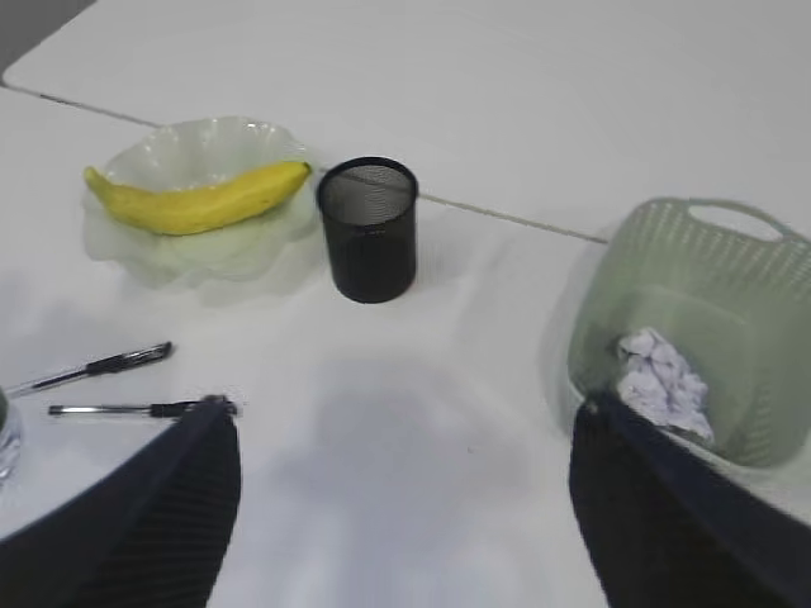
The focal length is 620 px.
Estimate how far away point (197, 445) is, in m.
0.10
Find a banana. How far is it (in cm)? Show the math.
Pixel: (184, 212)
Edge pixels: (101, 202), (288, 196)
Apparent size = sqrt((288 - 101)^2 + (202 - 196)^2) = 187 px
True size: about 17.0 cm
Distance = focal length * true size / apparent size = 620 * 17.0 / 187 = 56.4 cm
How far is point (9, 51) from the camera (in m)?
1.20
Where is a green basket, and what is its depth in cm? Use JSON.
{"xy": [725, 291], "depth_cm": 52.3}
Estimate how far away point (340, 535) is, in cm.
43.6
